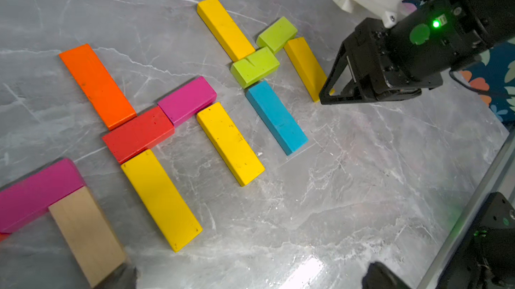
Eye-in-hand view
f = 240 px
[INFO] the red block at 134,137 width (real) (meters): 0.032
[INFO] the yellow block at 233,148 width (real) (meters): 0.031
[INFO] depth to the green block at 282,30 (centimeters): 33.7
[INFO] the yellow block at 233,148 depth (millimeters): 258
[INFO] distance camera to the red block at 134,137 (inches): 9.1
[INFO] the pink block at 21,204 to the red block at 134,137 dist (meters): 0.095
